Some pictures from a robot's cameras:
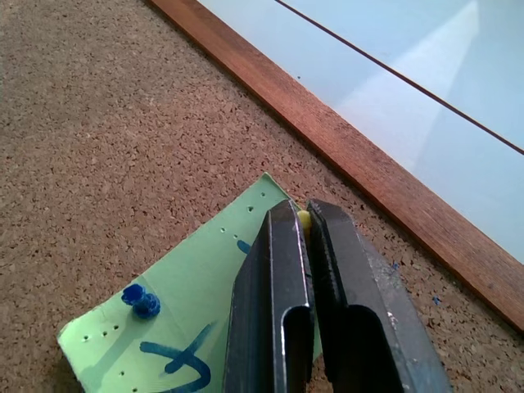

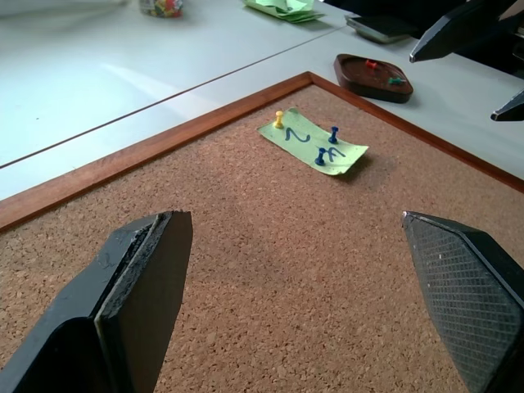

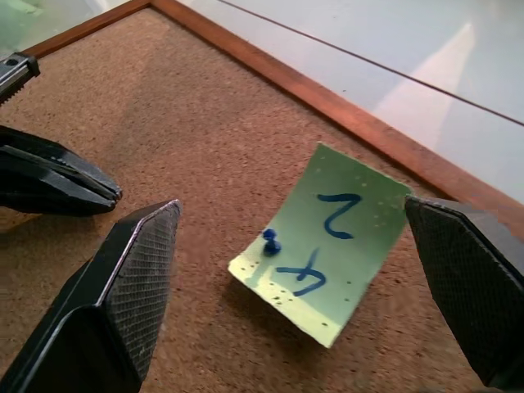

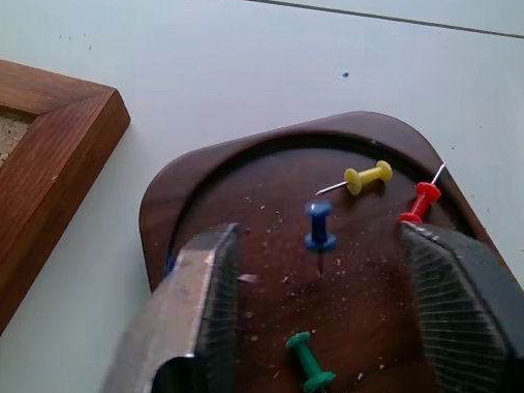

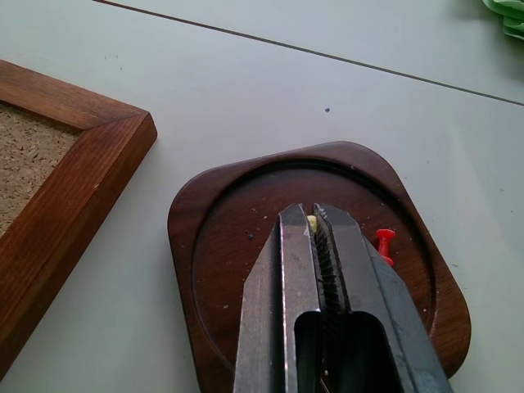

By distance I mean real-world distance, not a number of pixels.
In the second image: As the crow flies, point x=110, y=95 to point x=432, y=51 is 25.7 cm.
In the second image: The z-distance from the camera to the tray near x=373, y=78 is 39.2 cm.
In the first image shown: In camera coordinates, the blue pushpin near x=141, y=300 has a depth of 8.2 cm.
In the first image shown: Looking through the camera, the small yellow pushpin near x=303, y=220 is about 9.0 cm away.
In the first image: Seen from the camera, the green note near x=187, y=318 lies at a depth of 9.1 cm.
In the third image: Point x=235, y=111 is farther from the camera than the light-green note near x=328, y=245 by 5.8 cm.
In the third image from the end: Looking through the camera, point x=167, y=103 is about 20.8 cm away.
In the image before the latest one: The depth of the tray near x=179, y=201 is 12.1 cm.
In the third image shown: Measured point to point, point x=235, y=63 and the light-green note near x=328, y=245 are 14.9 cm apart.
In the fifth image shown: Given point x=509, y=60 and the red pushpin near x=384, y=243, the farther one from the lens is point x=509, y=60.
